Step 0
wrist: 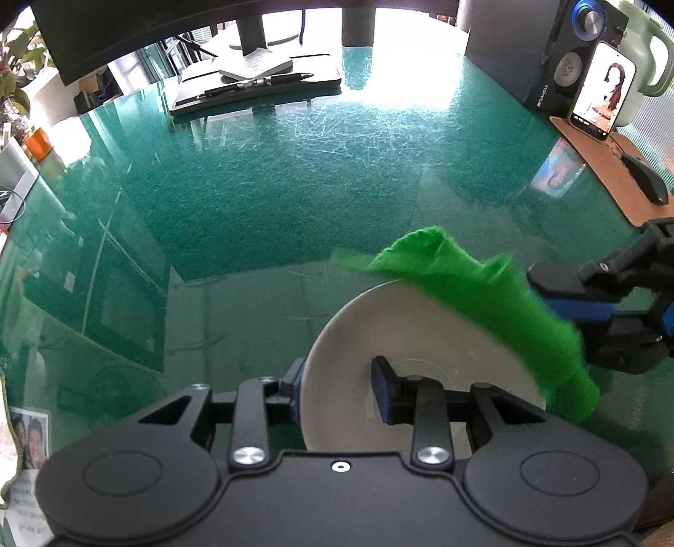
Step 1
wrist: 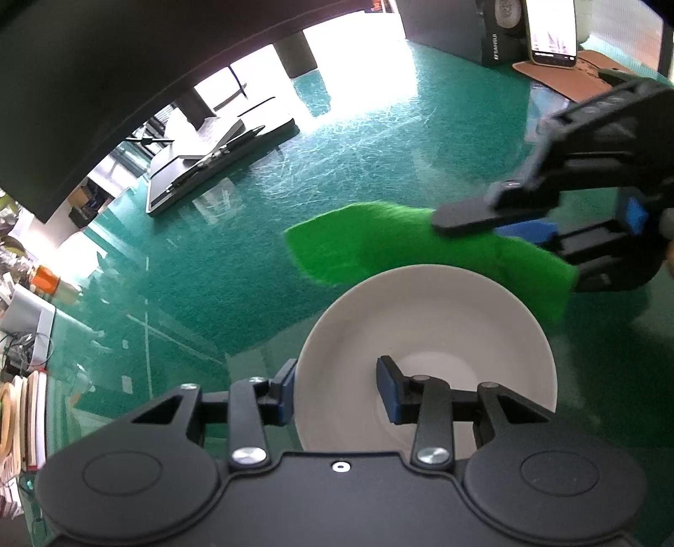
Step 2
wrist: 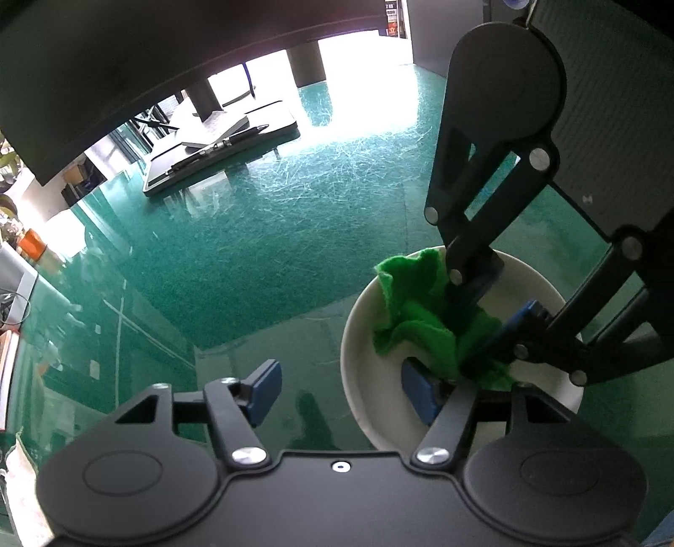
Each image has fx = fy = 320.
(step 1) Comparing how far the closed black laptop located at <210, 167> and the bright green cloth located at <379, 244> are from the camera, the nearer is the bright green cloth.
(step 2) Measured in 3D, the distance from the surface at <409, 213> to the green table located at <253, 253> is 0.137 m.
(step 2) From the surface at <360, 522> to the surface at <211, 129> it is 0.481 m.
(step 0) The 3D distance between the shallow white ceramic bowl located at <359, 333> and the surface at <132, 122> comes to 0.447 m.
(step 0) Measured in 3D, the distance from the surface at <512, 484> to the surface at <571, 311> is 0.101 m.
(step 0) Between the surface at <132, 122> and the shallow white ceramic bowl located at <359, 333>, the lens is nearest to the shallow white ceramic bowl located at <359, 333>.
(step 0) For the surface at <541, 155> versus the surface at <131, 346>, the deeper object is the surface at <541, 155>.
